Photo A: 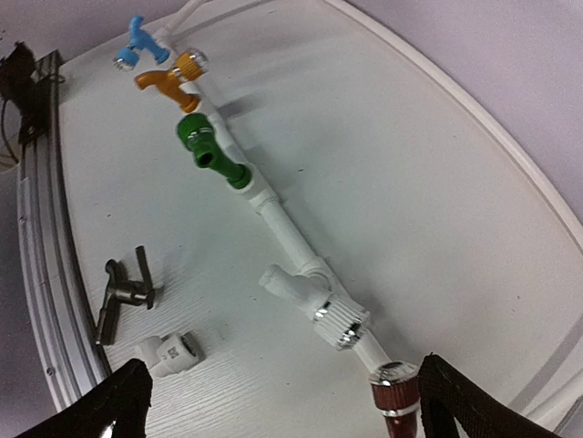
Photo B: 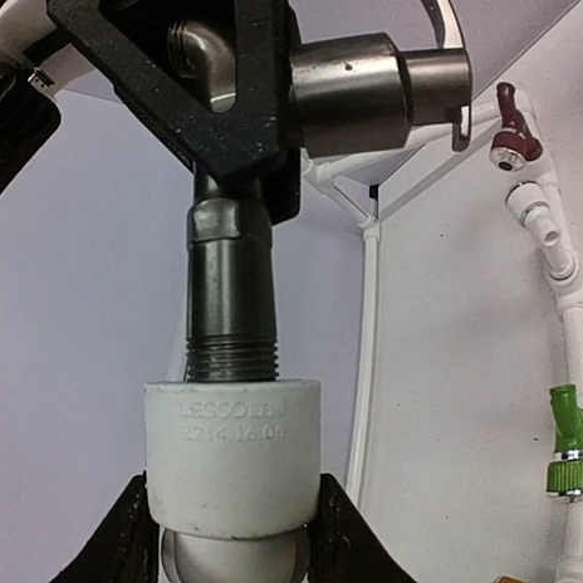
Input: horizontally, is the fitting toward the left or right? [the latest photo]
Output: Right.
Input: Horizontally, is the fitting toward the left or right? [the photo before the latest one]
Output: Left.
